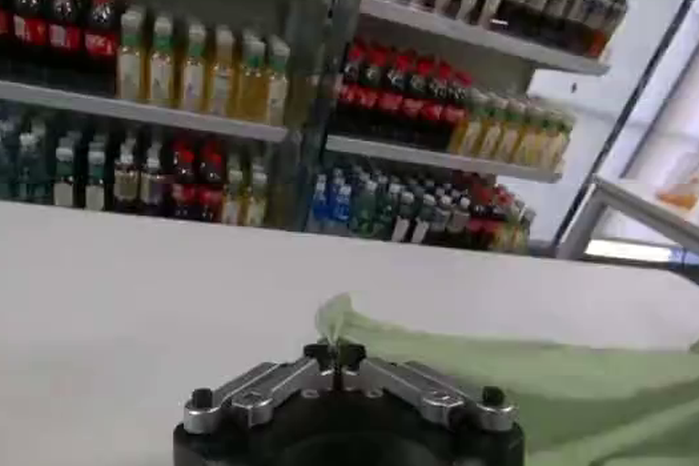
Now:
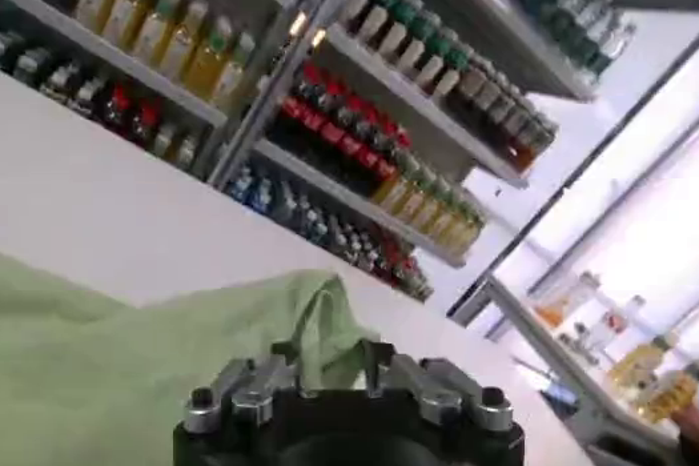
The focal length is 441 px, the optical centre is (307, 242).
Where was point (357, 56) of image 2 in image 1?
[394, 14]
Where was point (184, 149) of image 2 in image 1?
[255, 175]
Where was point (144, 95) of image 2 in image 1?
[202, 138]
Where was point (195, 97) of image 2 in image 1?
[250, 123]
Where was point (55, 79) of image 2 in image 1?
[123, 160]
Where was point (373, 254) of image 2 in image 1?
[465, 201]
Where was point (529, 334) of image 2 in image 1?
[662, 227]
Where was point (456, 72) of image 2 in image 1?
out of view
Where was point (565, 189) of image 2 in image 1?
[661, 56]
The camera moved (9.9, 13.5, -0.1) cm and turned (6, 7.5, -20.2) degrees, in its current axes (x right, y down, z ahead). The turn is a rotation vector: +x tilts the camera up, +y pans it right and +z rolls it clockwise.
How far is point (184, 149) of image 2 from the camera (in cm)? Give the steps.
Same point in image 1: (255, 175)
Lens distortion: small
With the camera's turn undone = (255, 175) rotated by (-6, -7.5, 20.2) degrees = (216, 196)
Disparity in y = 196 − 149 = 47 px
Pixels from centre = 196 − 242 = -46 px
Depth = (focal length × move down − pixels from centre × move ahead) ÷ disparity = (441 × 13.5 − (-46) × (-0.1)) ÷ 47 = (5953.5 − 4.6) ÷ 47 = 5948.9 ÷ 47 = 126.6 cm
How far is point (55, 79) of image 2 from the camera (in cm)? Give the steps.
Same point in image 1: (123, 160)
Lens distortion: small
With the camera's turn undone = (123, 160) rotated by (-6, -7.5, 20.2) degrees = (91, 132)
Disparity in y = 132 − 79 = 53 px
Pixels from centre = 132 − 242 = -110 px
Depth = (focal length × move down − pixels from centre × move ahead) ÷ disparity = (441 × 13.5 − (-110) × (-0.1)) ÷ 53 = (5953.5 − 11) ÷ 53 = 5942.5 ÷ 53 = 112.1 cm
